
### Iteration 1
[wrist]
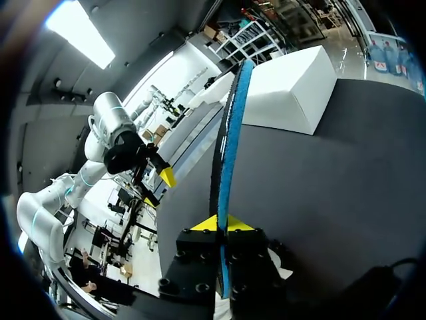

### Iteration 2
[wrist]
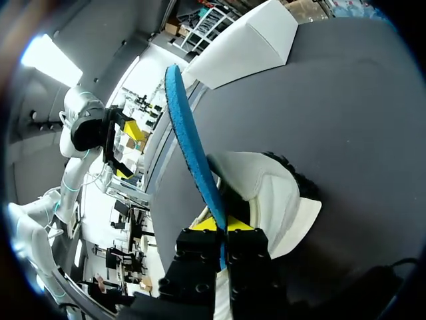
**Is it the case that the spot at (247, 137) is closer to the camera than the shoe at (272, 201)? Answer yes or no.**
no

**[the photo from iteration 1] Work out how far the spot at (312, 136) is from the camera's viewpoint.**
around 0.301 meters

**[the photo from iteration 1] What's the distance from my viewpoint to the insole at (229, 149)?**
around 0.085 meters

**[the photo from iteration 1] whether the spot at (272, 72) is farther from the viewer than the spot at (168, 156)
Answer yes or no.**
no

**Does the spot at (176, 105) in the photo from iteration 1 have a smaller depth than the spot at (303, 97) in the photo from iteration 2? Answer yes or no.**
no

